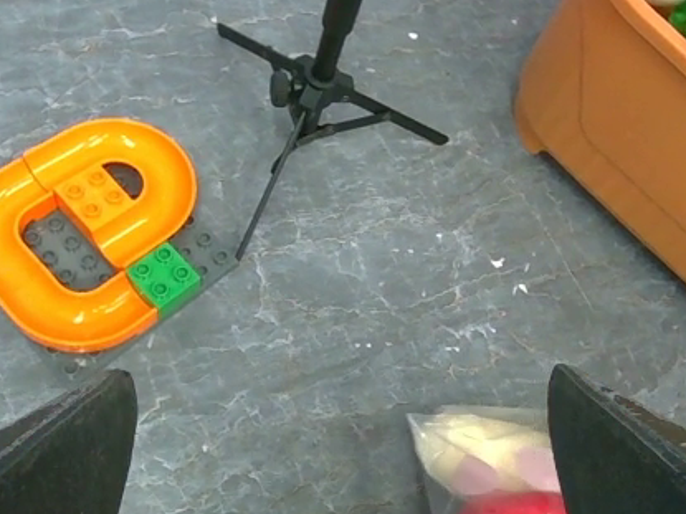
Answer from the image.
Question: So how far away from us is the spot at pixel x=119, y=432 in this picture (mm)? Just the number.
Answer: 137

Question: Depth reading at the spot at pixel x=194, y=85 (mm)? Just the number.
Answer: 514

Question: How far are the spot at pixel x=119, y=432 and the spot at pixel x=585, y=511 from each other (mm)? Just the number.
Answer: 88

Question: quick q: the spot at pixel x=111, y=179 farther from cam than the spot at pixel x=585, y=511? Write 1 for yes and 0 for no.
Answer: 1

